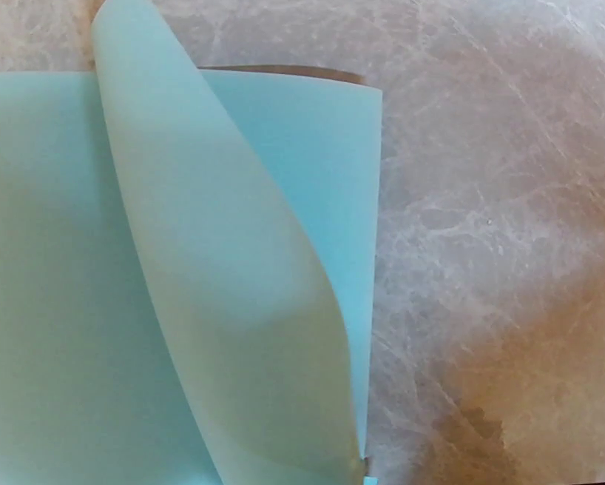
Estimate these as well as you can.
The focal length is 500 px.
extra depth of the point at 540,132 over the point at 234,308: 5.5 cm
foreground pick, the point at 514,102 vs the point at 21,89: The point at 21,89
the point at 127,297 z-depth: 10.5 cm
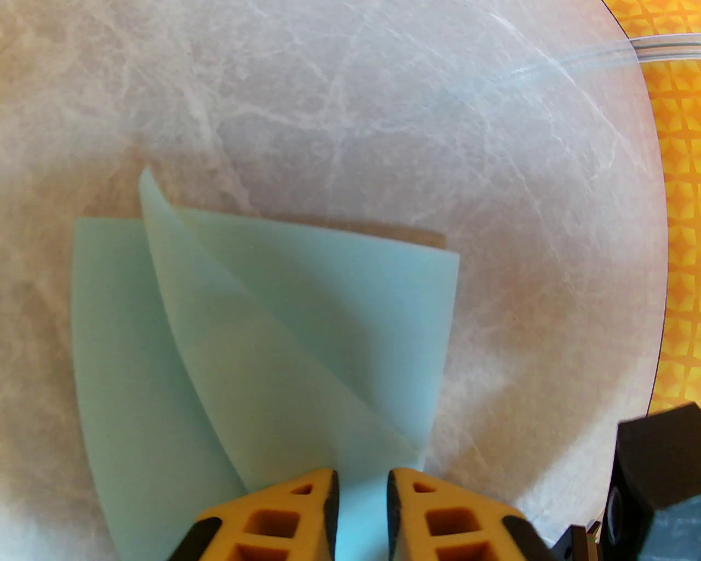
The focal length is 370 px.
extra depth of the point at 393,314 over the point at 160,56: 4.0 cm
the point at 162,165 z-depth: 6.5 cm
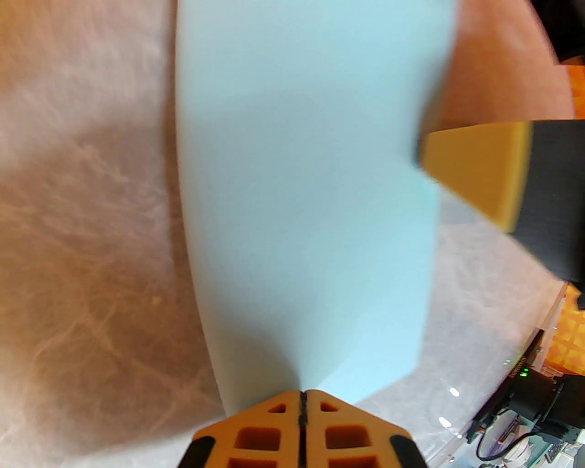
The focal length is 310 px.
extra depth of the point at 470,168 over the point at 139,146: 2.1 cm
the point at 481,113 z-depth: 12.0 cm
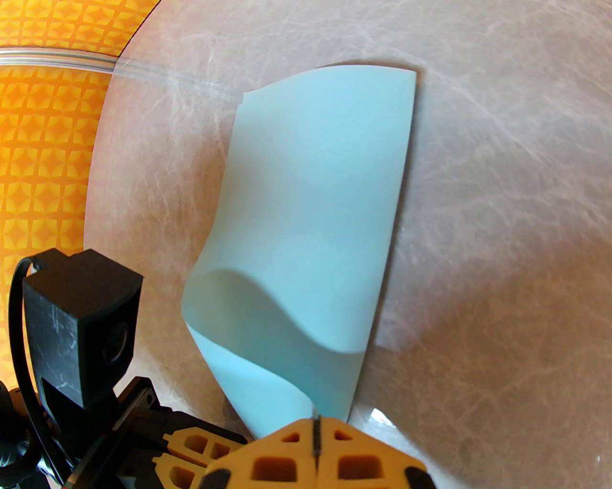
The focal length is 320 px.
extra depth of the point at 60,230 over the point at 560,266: 44.6 cm
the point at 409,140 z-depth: 8.9 cm
